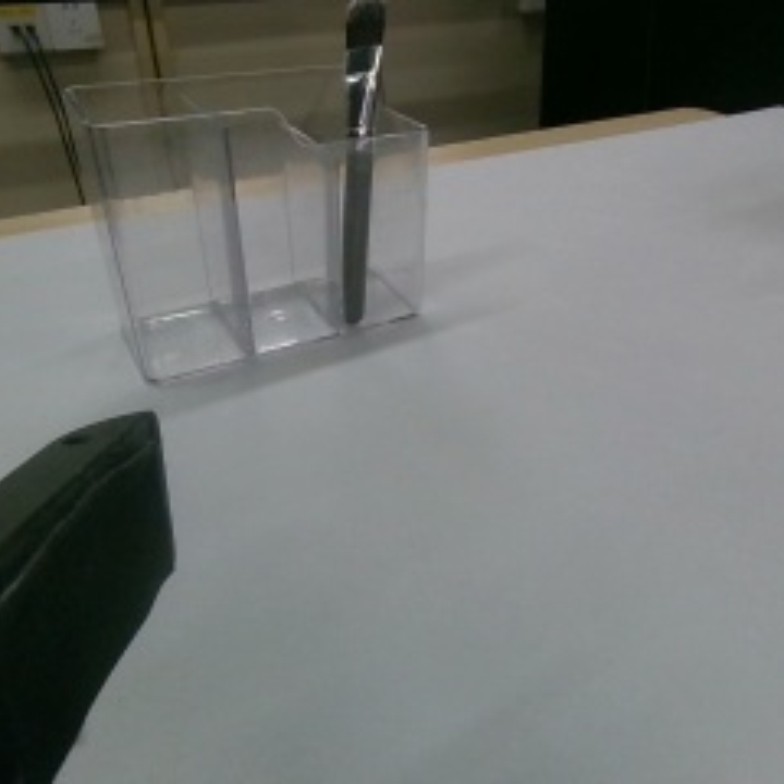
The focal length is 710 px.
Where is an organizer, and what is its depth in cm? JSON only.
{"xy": [213, 155], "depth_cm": 24.2}
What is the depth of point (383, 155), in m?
0.277
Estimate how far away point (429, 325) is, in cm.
32.5
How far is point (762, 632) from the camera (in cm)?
19.3
